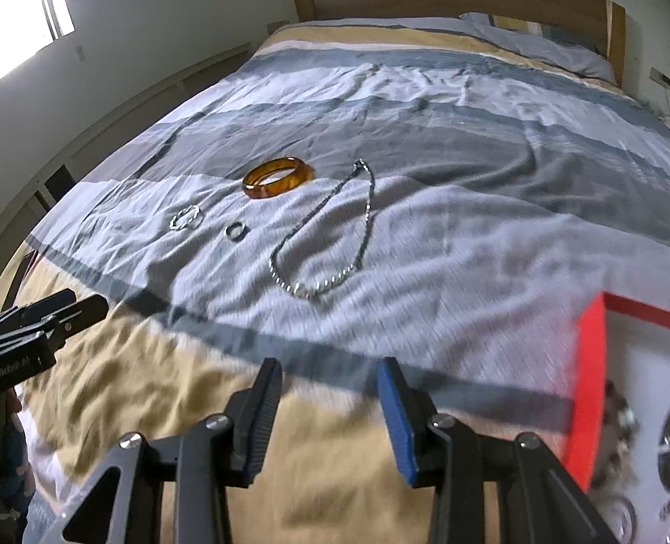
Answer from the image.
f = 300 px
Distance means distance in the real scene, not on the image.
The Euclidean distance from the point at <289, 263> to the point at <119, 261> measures 8.4 in.
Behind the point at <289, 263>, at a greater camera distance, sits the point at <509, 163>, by 2.0 in.
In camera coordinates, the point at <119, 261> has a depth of 10.8 in.
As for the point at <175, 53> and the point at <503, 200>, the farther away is the point at <175, 53>.
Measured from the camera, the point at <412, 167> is 11.4 in away.
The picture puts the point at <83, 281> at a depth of 10.7 in.
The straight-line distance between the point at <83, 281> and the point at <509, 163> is 20.7 in.
